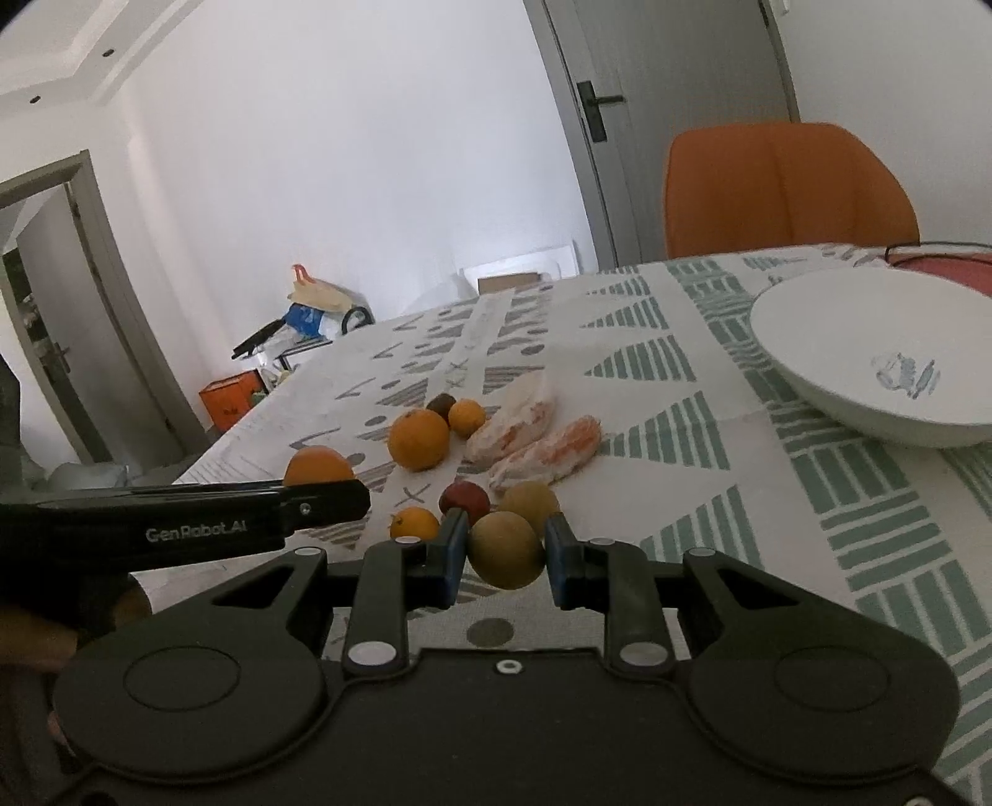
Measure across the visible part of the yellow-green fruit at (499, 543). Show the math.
Real span ≈ 2.2 cm
Edge pixels: (482, 517), (526, 585)
Apparent span = √((526 − 482)² + (585 − 517)²) = 81 px
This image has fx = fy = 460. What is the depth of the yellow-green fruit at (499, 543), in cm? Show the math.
Depth = focal length × real span / apparent span = 460 × 2.2 / 81 = 12.5 cm
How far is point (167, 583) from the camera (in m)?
0.23
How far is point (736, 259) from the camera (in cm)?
44.6
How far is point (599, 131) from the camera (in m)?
1.41
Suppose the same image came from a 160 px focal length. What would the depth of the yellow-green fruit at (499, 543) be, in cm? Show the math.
Depth = focal length × real span / apparent span = 160 × 2.2 / 81 = 4.3 cm
